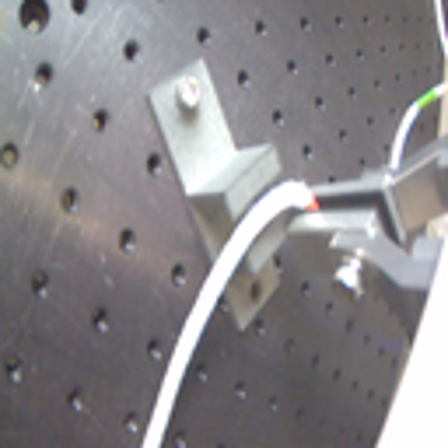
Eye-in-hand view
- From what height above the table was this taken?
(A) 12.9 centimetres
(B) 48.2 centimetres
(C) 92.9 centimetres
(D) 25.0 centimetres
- A
